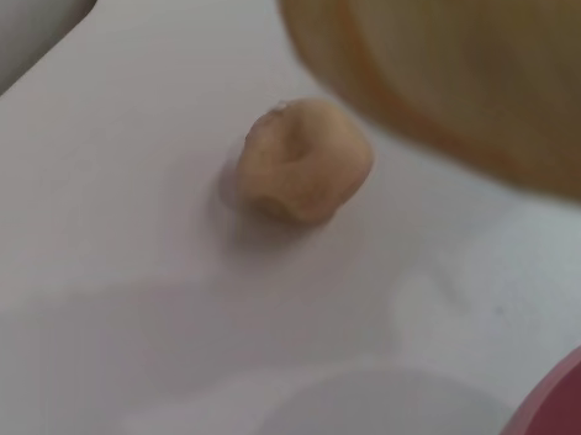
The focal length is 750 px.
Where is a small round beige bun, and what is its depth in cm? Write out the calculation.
Pixel: (306, 159)
Edge pixels: (276, 218), (332, 105)
Size in the image = sqrt((332 - 276)^2 + (218 - 105)^2) = 126 px
Actual size ≈ 5.7 cm
Distance from the camera = focal length * actual size / size in the image = 750 * 5.7 / 126 = 33.9 cm
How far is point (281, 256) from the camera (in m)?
0.346
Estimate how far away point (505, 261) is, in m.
0.357
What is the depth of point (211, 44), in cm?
41.3
